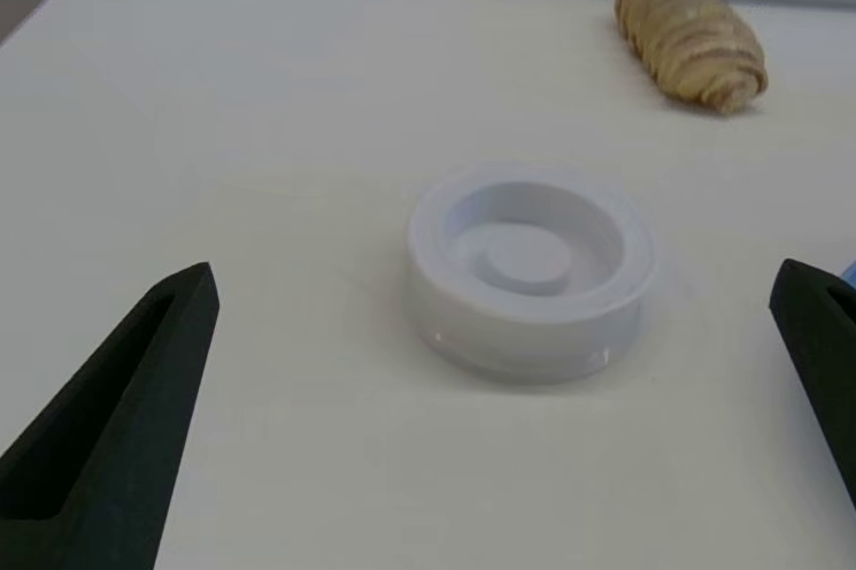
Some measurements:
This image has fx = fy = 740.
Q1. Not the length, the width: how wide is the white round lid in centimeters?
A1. 9.5 centimeters

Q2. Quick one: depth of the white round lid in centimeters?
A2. 33.3 centimeters

